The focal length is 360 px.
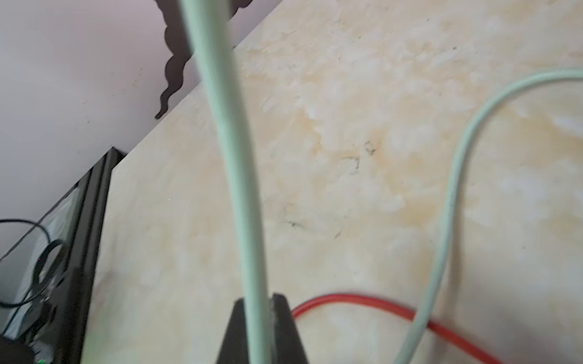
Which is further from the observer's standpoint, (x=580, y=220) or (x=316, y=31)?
(x=316, y=31)

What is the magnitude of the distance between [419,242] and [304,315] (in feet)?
0.20

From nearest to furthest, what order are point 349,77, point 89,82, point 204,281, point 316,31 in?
1. point 204,281
2. point 349,77
3. point 316,31
4. point 89,82

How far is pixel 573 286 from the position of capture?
0.13m

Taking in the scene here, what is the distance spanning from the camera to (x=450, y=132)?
0.596 feet

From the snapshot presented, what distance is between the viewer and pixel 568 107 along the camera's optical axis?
155 millimetres

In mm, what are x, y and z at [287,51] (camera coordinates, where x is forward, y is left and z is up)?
(338, 4, 121)

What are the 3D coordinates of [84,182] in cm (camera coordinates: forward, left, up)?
(49.6, 29.6, 0.0)

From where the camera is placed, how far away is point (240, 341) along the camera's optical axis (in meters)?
0.08

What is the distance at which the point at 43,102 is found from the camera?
1.485ft

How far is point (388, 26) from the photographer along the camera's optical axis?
0.26m

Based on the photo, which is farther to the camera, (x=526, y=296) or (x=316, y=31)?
(x=316, y=31)

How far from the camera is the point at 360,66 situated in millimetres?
253

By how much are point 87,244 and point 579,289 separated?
391mm

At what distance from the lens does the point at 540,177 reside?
149 millimetres

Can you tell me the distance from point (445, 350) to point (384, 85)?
141 millimetres

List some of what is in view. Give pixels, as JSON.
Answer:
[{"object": "cable", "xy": [206, 29]}]

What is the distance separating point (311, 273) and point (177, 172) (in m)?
0.20
